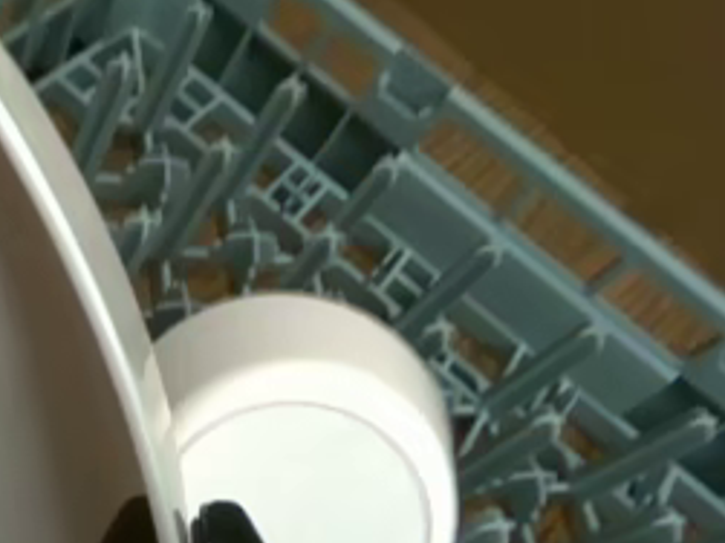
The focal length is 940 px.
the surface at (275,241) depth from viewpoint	42.0cm
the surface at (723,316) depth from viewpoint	42.6cm
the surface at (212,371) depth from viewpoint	27.3cm
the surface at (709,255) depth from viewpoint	60.9cm
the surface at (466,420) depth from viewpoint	44.0cm
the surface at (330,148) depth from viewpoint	46.6cm
